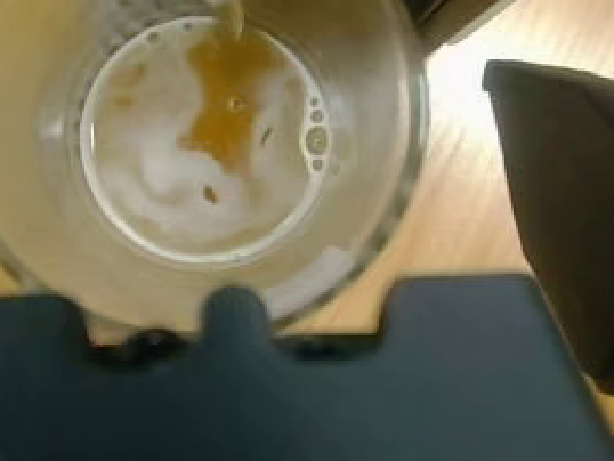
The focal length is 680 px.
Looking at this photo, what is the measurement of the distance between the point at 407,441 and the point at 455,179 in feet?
0.56

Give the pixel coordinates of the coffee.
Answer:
[215,128]

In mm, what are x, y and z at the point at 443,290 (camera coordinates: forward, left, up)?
(59, -11, -5)

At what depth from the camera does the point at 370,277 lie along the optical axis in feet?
0.70

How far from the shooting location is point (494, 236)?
0.707 feet

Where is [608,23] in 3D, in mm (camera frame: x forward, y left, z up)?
(217, -93, 65)

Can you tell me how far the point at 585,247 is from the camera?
0.10m

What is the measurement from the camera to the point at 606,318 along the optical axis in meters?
0.09

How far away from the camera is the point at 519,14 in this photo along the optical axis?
8.43 inches

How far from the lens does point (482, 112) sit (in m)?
0.21

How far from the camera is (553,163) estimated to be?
105 mm

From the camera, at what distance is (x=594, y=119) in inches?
3.75
